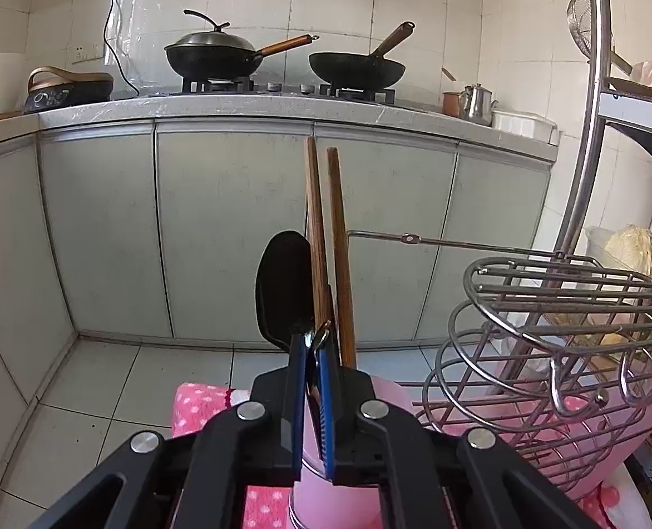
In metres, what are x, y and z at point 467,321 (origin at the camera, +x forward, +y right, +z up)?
(1.155, 0.511, -0.206)

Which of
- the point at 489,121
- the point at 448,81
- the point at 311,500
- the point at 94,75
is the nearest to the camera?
the point at 311,500

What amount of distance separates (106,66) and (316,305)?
4.959 feet

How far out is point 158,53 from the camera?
1055 mm

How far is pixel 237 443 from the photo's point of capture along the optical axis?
0.219 ft

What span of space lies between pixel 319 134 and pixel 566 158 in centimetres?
77.5

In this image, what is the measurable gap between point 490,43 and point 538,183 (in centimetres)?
72.5

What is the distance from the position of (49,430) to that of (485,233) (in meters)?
1.41

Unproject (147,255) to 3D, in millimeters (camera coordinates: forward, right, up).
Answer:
(862, -495, 24)

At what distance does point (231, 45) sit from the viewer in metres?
0.83

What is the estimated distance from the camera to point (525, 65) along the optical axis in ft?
3.15

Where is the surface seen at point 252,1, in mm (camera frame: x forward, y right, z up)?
(1028, -277, 1027)

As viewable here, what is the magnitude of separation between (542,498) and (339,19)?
147.4 centimetres

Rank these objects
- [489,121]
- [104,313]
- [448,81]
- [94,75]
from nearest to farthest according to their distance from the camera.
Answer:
1. [94,75]
2. [104,313]
3. [489,121]
4. [448,81]

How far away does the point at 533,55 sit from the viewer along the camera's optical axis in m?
0.90

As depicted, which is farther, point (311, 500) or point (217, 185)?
point (217, 185)

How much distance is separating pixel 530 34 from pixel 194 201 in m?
1.29

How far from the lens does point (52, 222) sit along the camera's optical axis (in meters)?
0.76

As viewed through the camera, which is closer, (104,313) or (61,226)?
(61,226)

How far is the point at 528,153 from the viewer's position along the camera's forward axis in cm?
87.8

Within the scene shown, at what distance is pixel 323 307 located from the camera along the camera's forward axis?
0.435ft

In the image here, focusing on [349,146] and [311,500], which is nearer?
[311,500]

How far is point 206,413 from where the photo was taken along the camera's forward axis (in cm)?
29.7
